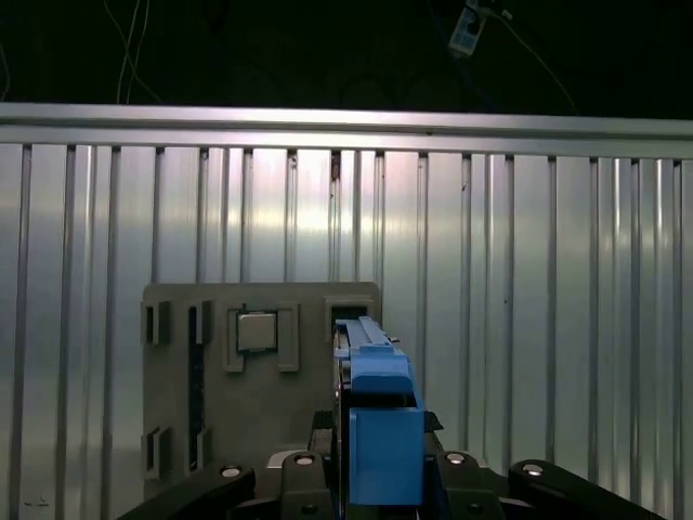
As the crow flies, the holder plate at (261, 412) to the disk at (379, 416) is 28.2 centimeters.
A string stretched from the spot at (122, 27) to the spot at (540, 431) would measure 143.9 centimeters.
Along the camera's viewing axis, the disk at (379, 416) is 12.0 centimeters out.
